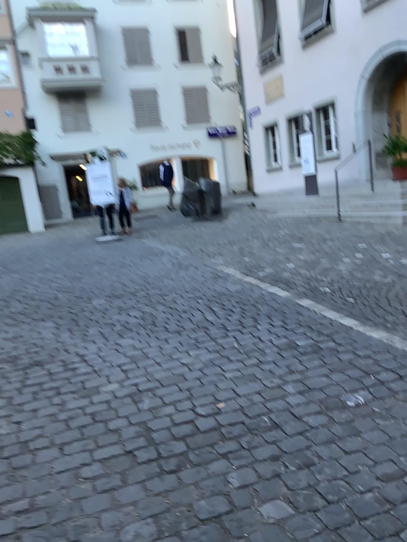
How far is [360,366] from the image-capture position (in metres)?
2.90

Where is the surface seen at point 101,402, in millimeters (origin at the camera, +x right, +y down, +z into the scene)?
(-609, 830, 2727)

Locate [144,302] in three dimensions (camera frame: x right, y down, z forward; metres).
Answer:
(-0.61, 0.39, 4.72)

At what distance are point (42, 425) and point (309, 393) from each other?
153 cm

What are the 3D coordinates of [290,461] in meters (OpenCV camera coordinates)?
(0.40, 0.89, 2.04)

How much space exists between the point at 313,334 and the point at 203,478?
1768 millimetres

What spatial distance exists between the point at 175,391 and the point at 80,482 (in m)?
0.87

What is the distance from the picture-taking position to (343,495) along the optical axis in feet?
5.91

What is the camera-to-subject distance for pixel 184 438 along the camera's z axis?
7.50 ft

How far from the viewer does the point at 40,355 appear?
11.6ft

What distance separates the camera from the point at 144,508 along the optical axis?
183cm

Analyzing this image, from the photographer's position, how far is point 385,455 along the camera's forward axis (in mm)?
2043

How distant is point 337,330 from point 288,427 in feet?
4.59

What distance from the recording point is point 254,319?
3916 mm

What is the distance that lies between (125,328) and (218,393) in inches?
60.8

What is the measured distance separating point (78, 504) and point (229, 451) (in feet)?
2.32

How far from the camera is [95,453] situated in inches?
87.8

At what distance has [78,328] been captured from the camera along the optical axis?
4121 mm
